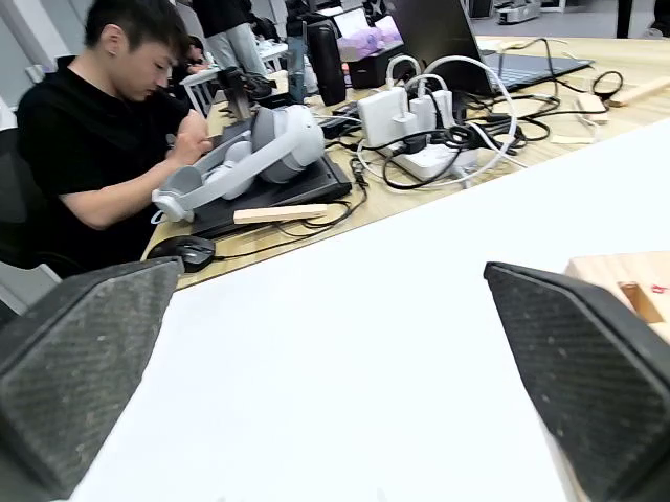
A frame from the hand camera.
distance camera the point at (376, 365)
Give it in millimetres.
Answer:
In camera coordinates, the point at (376, 365) has a depth of 269 mm.
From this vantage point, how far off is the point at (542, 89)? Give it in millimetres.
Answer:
Along the camera's viewing axis, the point at (542, 89) is 648 mm out.
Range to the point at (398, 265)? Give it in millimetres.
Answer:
Looking through the camera, the point at (398, 265) is about 361 mm away.
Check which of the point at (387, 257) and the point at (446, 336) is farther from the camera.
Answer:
Ranking the point at (387, 257) and the point at (446, 336) by depth, the farther comes out as the point at (387, 257).
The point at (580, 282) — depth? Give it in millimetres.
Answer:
The range from the camera to the point at (580, 282) is 64 mm.
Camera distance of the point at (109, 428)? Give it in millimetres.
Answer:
Relative to the camera, the point at (109, 428) sits at a depth of 65 mm.
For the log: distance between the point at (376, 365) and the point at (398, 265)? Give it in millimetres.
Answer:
The estimated distance from the point at (398, 265) to the point at (376, 365) is 130 mm.
